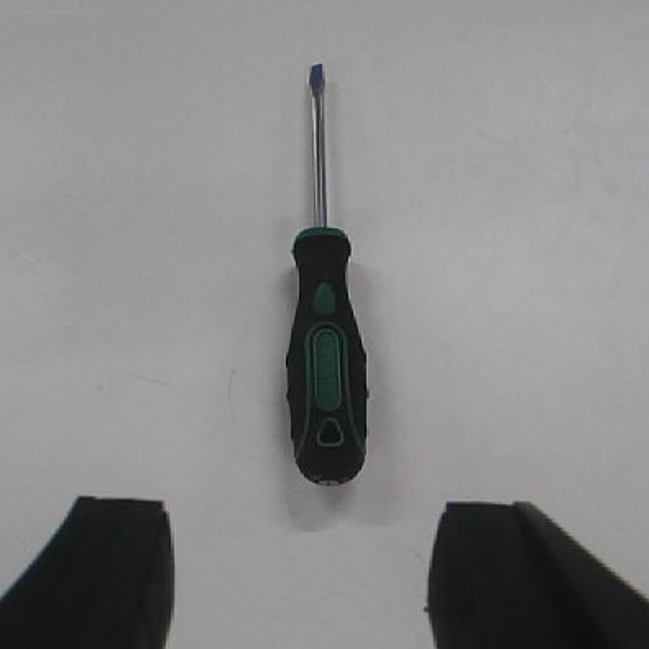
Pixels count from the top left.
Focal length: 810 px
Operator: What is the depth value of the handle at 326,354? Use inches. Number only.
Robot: 12.3
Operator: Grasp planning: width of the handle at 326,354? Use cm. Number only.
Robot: 3.0
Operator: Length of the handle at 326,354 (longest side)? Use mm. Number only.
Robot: 107
